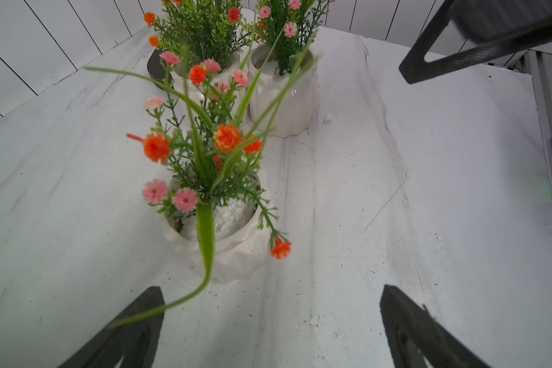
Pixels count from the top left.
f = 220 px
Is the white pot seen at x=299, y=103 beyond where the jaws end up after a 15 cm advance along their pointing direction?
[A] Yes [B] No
A
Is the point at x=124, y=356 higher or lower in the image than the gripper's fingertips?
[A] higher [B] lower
B
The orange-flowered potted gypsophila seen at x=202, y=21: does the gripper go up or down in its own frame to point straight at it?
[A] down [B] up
B
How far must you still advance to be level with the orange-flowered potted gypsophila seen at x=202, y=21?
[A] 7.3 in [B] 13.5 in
A
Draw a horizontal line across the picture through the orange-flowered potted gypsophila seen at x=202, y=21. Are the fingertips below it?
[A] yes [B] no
A
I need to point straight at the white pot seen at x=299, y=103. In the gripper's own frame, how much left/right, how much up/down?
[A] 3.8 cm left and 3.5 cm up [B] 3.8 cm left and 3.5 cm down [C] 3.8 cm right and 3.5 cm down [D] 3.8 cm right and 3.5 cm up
D
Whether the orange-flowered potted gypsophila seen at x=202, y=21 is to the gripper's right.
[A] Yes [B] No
B
